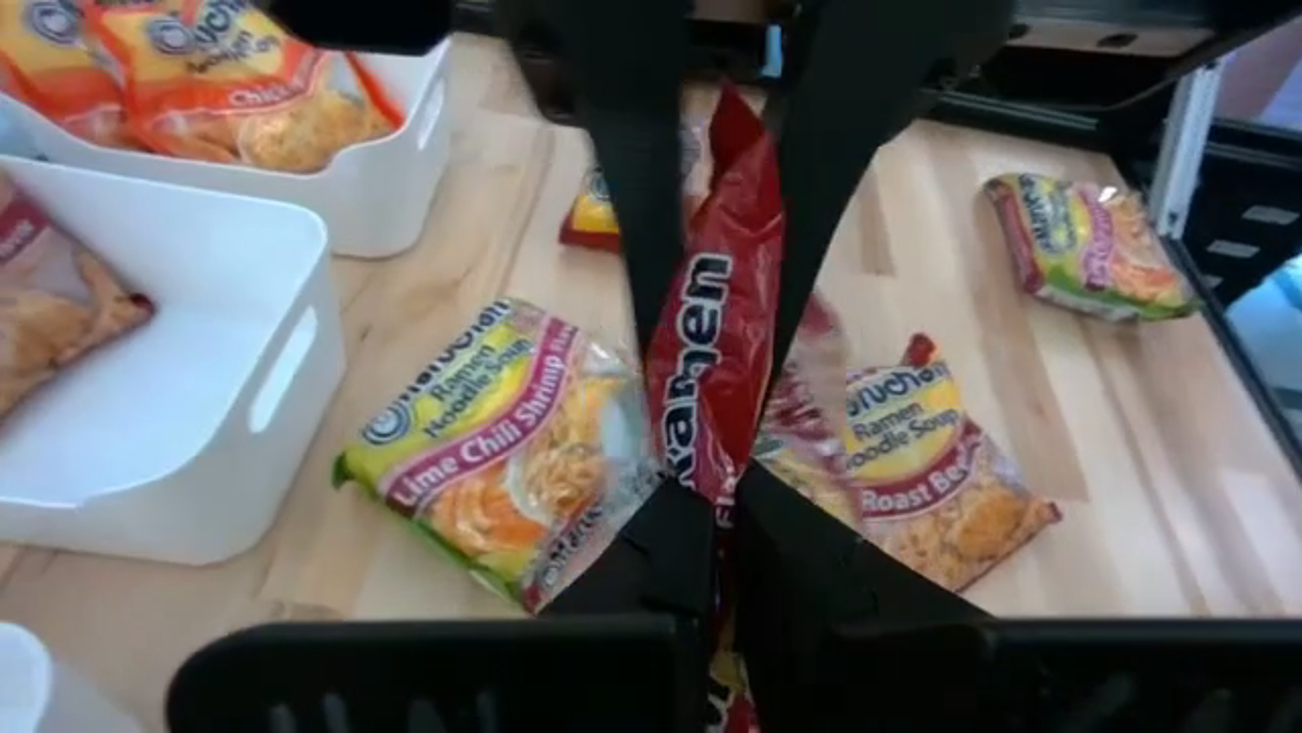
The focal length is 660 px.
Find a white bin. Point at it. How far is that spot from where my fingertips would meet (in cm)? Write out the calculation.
Where the fingertips would meet: pixel (718, 488), depth ≈ 11.0 cm
White bin: pixel (151, 379), depth ≈ 30.6 cm
Forward = object depth − fingertip depth = 30.6 − 11.0 = 19.6 cm
Right of the fingertips ≈ -24.8 cm
Down from the fingertips ≈ -1.6 cm
Distance = √(forward² + right² + down²) = √(19.6² + (-24.8)² + (-1.6)²) = 31.7 cm
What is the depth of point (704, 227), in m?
0.101
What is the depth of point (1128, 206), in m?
0.478
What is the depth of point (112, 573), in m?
0.257
